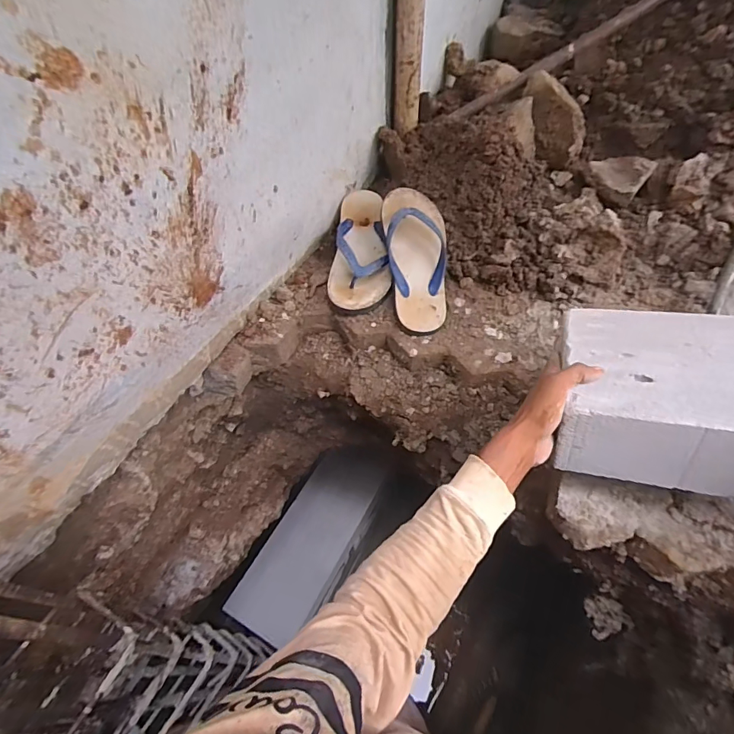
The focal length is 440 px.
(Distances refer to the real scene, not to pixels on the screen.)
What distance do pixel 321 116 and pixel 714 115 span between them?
0.759 meters

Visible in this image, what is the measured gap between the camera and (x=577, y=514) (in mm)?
550

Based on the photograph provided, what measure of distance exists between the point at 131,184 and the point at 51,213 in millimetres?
85

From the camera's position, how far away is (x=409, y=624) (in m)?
0.404

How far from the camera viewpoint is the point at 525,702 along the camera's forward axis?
1.308m

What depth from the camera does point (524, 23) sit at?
1105 millimetres

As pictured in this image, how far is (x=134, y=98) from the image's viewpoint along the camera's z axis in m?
0.416

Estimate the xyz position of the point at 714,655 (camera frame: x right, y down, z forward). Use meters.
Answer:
(0.433, 0.359, 0.549)

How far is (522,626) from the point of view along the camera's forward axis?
4.530 ft

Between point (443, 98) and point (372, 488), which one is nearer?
point (443, 98)

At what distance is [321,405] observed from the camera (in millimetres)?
818

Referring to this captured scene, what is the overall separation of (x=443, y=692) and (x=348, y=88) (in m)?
1.644

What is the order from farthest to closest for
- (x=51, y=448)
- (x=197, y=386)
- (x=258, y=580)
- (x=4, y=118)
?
(x=258, y=580) > (x=197, y=386) > (x=51, y=448) > (x=4, y=118)

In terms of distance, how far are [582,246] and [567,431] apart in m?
0.424

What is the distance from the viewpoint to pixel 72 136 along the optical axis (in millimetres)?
382

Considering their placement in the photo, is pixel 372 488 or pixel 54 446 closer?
pixel 54 446

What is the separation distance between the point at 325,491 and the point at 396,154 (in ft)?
2.905

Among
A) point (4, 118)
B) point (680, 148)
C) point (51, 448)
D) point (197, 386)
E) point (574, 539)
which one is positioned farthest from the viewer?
point (680, 148)

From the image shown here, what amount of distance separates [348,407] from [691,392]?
1.624ft

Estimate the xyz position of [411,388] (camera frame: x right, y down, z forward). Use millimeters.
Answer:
(74, 35, 724)

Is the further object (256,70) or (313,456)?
(313,456)

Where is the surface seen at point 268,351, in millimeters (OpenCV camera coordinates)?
(-162, -26, 721)

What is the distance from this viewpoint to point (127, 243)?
47.1cm
